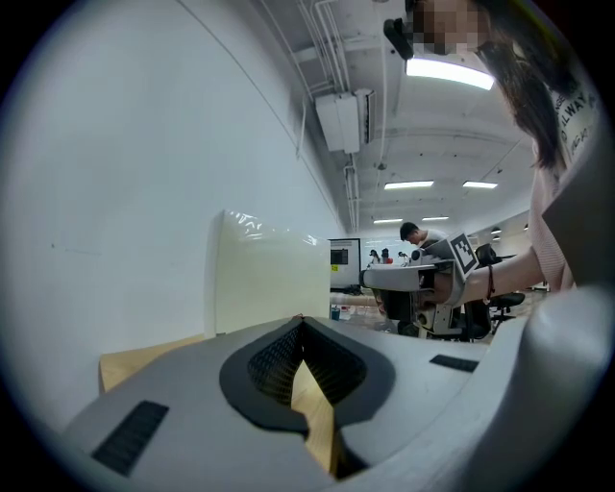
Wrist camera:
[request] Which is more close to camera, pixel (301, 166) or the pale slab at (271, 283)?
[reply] the pale slab at (271, 283)
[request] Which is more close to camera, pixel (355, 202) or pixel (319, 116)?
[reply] pixel (319, 116)
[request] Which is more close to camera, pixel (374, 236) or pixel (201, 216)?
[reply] pixel (201, 216)
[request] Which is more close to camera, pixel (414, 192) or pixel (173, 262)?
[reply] pixel (173, 262)
